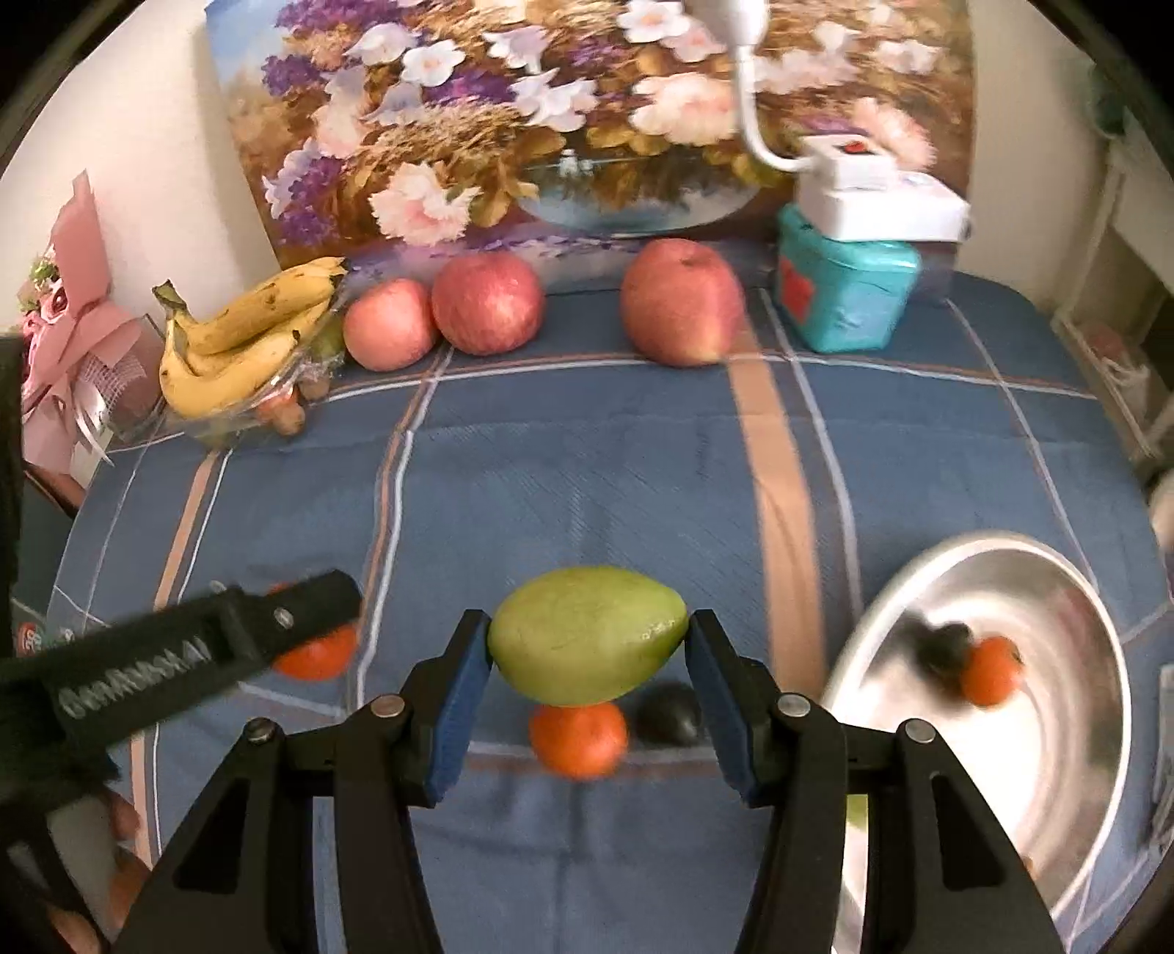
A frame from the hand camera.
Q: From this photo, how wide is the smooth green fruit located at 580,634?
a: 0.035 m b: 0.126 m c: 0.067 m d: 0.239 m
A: a
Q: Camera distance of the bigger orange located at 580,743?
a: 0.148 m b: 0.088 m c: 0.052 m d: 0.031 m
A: a
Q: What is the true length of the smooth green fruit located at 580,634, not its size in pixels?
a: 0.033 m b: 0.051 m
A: b
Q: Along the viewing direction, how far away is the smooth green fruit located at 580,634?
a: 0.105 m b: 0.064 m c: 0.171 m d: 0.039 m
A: a
